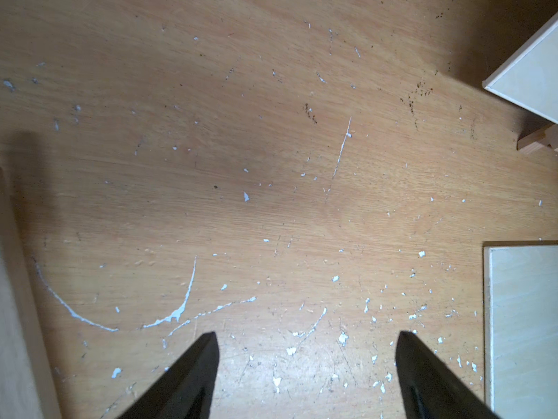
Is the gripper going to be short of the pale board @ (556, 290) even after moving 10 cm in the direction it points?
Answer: yes
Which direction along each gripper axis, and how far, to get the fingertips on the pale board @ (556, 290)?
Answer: right: 13.4 in, down: 5.6 in, forward: 6.8 in
